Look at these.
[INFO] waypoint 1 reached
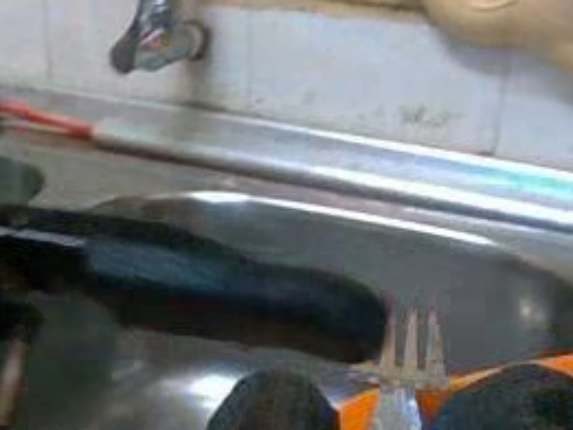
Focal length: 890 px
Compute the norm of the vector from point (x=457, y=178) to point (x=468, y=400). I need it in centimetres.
Roughly 51.8 centimetres in a straight line.

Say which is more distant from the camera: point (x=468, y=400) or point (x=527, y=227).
Point (x=527, y=227) is farther.

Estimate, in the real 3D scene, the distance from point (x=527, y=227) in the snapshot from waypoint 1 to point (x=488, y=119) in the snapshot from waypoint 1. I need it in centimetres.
Straight line: 8.9 centimetres.

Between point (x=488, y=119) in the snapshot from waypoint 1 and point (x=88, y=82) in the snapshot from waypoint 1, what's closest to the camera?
Point (x=488, y=119) in the snapshot from waypoint 1, I think.

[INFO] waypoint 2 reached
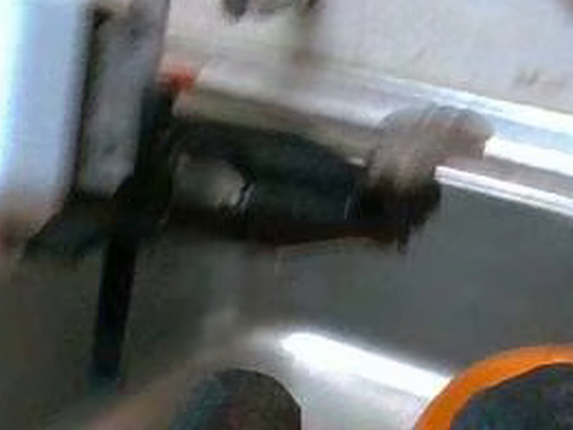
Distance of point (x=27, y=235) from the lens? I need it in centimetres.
I'd say 17.7 centimetres.

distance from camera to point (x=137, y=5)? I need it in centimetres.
21.6 centimetres or so.

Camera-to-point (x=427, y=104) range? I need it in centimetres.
Roughly 62.7 centimetres.

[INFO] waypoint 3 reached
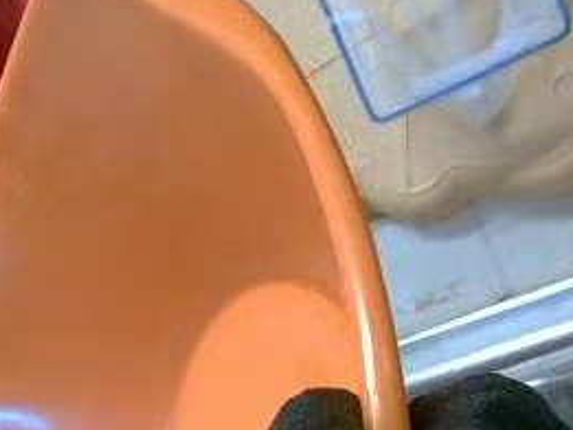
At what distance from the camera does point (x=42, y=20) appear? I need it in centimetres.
Around 16.9 centimetres.

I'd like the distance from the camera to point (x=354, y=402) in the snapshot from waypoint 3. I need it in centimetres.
Maybe 8.8 centimetres.

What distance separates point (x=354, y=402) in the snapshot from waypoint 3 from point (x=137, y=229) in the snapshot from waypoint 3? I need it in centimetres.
Somewhere around 12.1 centimetres.

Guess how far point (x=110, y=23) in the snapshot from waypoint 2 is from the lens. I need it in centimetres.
Roughly 18.6 centimetres.

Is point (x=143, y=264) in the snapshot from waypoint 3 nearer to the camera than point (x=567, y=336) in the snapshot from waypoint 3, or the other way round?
Pretty sure it's point (x=143, y=264) in the snapshot from waypoint 3.

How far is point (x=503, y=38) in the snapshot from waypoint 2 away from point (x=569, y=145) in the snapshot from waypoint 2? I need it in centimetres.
About 8.8 centimetres, straight-line.

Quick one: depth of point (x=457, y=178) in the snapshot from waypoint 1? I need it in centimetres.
Approximately 59.6 centimetres.

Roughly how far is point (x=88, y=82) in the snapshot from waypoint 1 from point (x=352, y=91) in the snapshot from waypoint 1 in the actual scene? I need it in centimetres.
That's roughly 23.5 centimetres.

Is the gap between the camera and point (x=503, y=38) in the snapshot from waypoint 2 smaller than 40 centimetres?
No.

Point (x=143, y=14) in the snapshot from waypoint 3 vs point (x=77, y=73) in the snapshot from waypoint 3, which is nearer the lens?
Closer: point (x=143, y=14) in the snapshot from waypoint 3

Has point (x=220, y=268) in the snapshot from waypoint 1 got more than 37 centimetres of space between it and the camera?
No.

